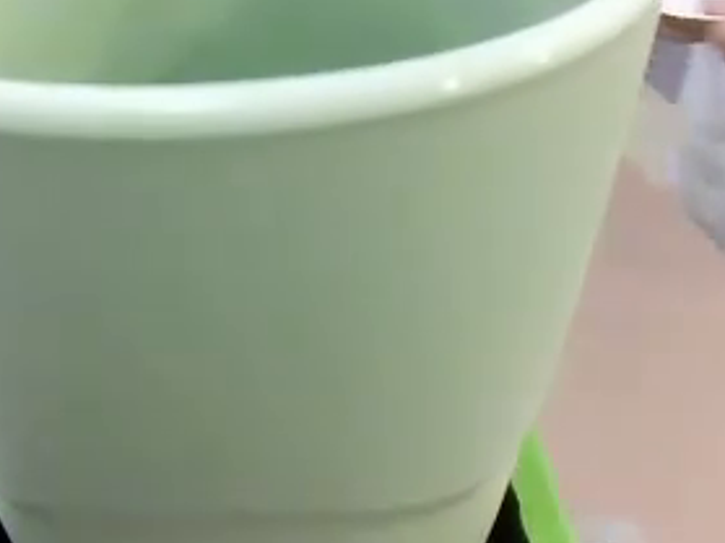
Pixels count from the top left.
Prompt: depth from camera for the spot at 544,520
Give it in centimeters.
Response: about 11.6 centimeters

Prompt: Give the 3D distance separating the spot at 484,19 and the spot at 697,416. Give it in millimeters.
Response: about 360 millimeters

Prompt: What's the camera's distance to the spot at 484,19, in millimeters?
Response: about 104 millimeters

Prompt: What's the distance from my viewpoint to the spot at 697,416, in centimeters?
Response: about 42.0 centimeters

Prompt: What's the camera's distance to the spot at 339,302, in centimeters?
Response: about 6.4 centimeters

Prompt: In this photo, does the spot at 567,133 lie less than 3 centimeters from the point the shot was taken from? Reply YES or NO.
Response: NO

